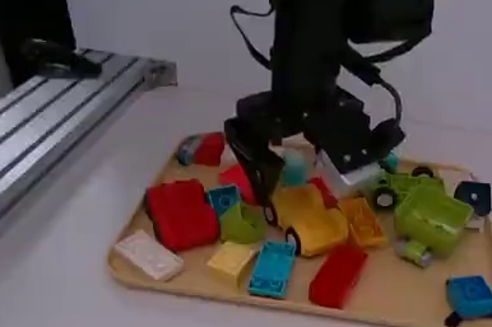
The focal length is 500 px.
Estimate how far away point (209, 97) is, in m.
0.755
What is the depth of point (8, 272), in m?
0.457
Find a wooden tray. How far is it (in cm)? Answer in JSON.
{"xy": [400, 295], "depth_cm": 47.1}
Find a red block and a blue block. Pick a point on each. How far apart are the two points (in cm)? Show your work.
Red block: at (334, 280), depth ≈ 44.9 cm
Blue block: at (470, 297), depth ≈ 44.3 cm
Offset across the image ≈ 12.2 cm
Depth offset = 44.9 − 44.3 = 0.6 cm
Distance = √(offset across the image² + depth offset²) = √(12.2² + 0.6²) = 12.2 cm
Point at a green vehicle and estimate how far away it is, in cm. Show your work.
Location: (431, 219)
Edges: (396, 208), (458, 241)
Apparent span = √((458 − 396)² + (241 − 208)²) = 70 px
True span ≈ 6.8 cm
Distance from the camera = focal length × true span ÷ apparent span = 500 × 6.8 ÷ 70 = 48.6 cm
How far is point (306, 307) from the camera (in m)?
0.441
